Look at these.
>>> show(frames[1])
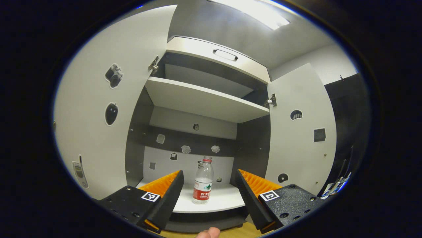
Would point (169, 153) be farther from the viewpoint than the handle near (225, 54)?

yes

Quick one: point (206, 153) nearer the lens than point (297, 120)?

no

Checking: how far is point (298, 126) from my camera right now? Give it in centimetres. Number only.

24.9

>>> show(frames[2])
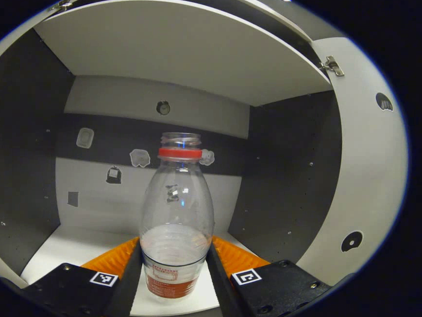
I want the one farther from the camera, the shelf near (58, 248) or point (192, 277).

shelf near (58, 248)

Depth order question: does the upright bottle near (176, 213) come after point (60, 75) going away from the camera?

no

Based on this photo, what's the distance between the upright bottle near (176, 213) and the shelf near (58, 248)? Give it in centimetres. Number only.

33.2

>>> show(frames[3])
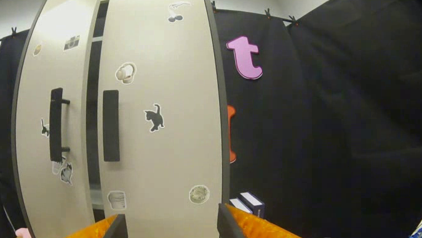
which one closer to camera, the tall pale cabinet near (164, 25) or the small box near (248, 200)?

tall pale cabinet

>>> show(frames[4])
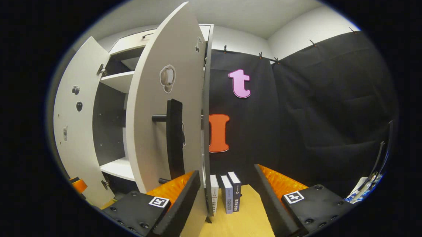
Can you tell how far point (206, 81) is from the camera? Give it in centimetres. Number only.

37.0

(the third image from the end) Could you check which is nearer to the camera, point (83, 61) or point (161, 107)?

point (83, 61)

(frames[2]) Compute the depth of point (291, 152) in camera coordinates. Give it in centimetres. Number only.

30.3

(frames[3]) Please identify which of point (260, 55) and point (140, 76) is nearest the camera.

point (140, 76)

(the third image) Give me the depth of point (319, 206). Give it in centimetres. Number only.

97.1

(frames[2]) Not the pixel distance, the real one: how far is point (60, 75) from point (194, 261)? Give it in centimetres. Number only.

40.3

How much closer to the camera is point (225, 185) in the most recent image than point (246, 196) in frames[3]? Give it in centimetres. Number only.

17.8

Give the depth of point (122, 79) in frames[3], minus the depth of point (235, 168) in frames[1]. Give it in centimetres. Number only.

-13.6

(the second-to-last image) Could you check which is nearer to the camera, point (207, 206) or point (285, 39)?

point (207, 206)

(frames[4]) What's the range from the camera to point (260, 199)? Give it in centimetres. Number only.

63.2

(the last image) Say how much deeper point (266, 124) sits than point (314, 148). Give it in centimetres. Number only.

37.2

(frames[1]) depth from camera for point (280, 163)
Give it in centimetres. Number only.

27.8

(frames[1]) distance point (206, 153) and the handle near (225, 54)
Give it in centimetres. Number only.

55.5

